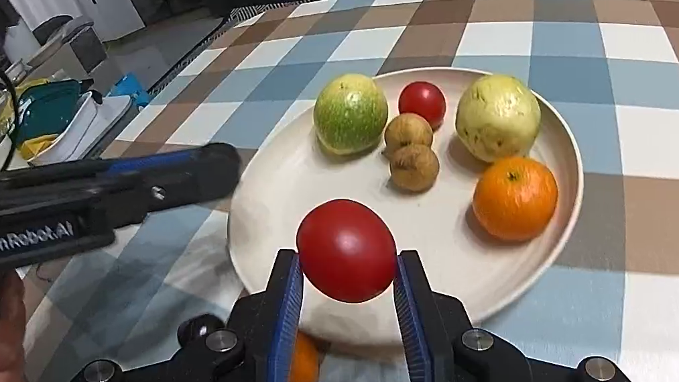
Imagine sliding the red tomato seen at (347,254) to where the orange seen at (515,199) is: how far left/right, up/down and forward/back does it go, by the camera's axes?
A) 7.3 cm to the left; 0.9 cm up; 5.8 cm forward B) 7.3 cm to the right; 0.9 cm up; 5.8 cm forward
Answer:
B
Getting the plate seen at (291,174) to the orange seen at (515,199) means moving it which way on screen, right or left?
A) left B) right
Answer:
B
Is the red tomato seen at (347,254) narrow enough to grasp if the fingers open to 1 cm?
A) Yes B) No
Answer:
B
